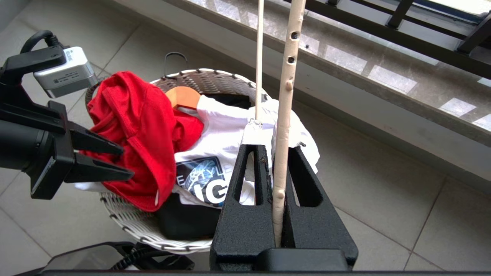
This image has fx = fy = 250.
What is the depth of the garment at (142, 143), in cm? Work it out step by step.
True span ≈ 16.7 cm
Edge pixels: (89, 111), (175, 164)
Apparent span = √((175 − 89)² + (164 − 111)²) = 101 px
Depth = focal length × true span ÷ apparent span = 250 × 16.7 ÷ 101 = 41.3 cm
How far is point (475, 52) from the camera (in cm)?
43.8
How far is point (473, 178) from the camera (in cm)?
62.7
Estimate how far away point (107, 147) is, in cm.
34.8
